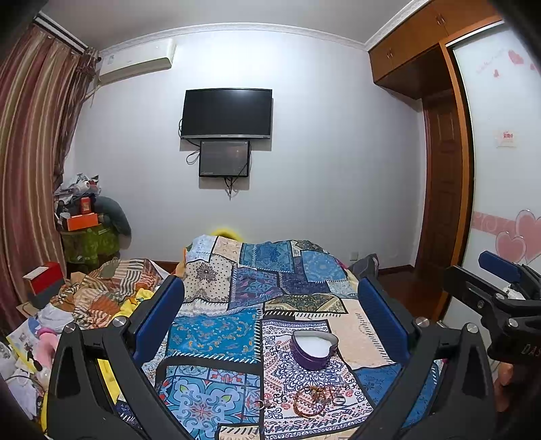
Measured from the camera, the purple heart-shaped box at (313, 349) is 0.352 m away.
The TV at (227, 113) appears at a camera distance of 1.496 m.
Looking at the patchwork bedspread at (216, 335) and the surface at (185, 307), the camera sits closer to the patchwork bedspread at (216, 335).
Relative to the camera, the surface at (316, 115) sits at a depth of 1.654 m.
